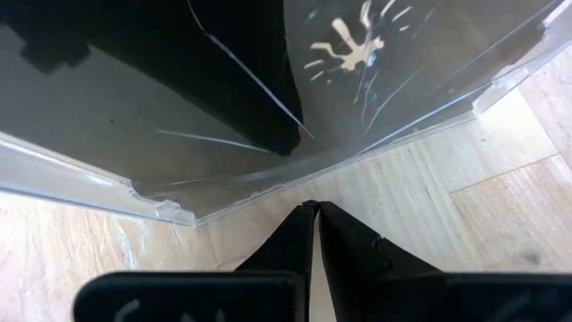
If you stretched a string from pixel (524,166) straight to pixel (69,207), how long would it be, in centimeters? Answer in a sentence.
The distance of pixel (524,166) from pixel (69,207) is about 18.4cm.
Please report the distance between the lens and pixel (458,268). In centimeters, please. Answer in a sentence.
From where the picture was taken, pixel (458,268) is about 10.2cm away.
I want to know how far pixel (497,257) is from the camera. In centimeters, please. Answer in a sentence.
The depth of pixel (497,257) is 10.2cm.
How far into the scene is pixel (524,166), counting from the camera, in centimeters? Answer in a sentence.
From the lens, pixel (524,166) is about 10.9cm away.
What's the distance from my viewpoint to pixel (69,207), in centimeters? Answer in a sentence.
The distance from the camera to pixel (69,207) is 12.1cm.
